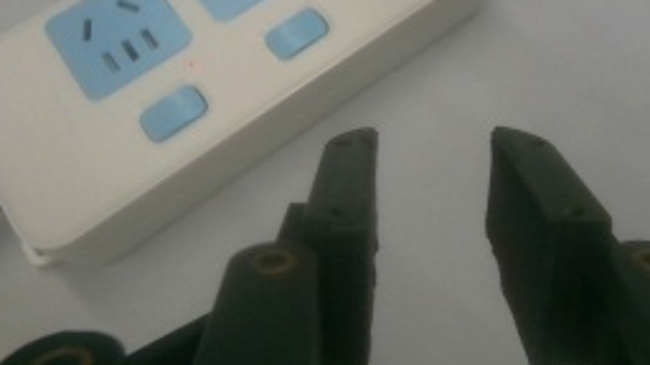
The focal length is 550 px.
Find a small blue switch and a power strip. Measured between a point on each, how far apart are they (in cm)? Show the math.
Small blue switch: pixel (179, 107), depth ≈ 15.5 cm
Power strip: pixel (140, 92), depth ≈ 15.7 cm
Gap across the image ≈ 1.2 cm
Depth gap = 15.7 - 15.5 = 0.2 cm
Total distance = √(gap across the image² + depth gap²) = √(1.2² + 0.2²) = 1.2 cm
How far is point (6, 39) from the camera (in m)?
0.16
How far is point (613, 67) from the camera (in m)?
0.19
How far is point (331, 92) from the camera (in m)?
0.17
